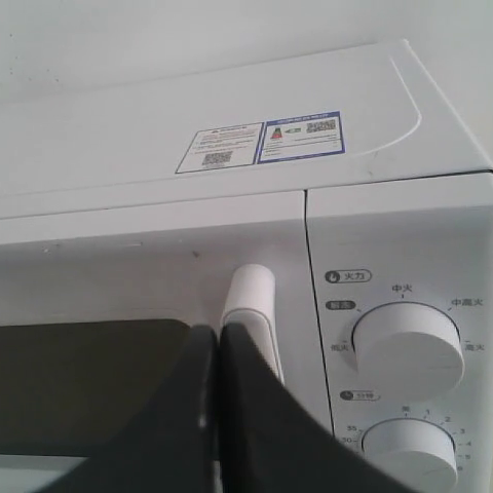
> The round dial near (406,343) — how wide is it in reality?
4.4 centimeters
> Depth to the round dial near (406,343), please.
22.4 centimeters
